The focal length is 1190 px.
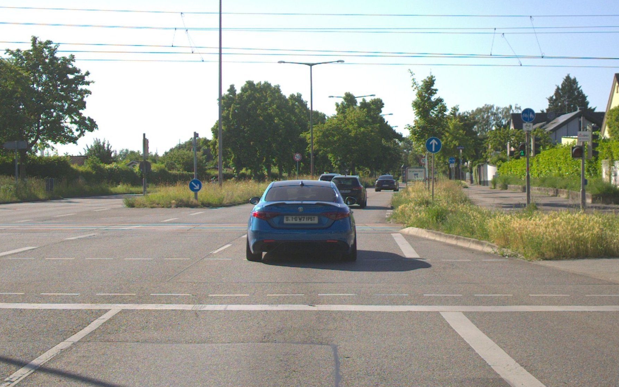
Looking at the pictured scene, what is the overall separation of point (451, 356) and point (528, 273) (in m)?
8.39

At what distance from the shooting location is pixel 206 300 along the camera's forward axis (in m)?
14.1

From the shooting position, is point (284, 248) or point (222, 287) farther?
point (284, 248)

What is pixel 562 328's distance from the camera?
39.2 ft

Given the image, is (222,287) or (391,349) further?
(222,287)

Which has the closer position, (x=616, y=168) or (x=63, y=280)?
(x=63, y=280)

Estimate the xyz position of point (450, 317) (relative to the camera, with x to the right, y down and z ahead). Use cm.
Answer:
(151, 131, 1276)

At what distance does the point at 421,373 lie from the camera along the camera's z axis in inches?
357

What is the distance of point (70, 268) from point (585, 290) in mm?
7712

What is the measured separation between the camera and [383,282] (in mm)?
16299

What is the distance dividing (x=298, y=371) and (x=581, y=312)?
511cm

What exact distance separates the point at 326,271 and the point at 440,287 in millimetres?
2698

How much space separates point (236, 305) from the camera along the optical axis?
13.6 m

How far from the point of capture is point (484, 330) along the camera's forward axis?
11.7 m

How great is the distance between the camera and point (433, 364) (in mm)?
9542

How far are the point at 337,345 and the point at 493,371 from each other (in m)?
1.79

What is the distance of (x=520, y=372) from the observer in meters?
9.20

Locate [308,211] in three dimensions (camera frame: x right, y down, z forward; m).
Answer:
(-0.01, 0.29, 19.15)

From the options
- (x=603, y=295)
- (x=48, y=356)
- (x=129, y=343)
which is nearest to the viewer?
(x=48, y=356)

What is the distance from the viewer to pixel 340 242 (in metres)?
19.1

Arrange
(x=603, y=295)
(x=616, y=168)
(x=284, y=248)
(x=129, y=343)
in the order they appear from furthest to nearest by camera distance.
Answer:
(x=616, y=168) > (x=284, y=248) > (x=603, y=295) > (x=129, y=343)

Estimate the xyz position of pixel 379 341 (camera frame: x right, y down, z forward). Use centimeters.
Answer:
(63, 133, 1083)

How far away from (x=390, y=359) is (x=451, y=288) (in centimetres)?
609
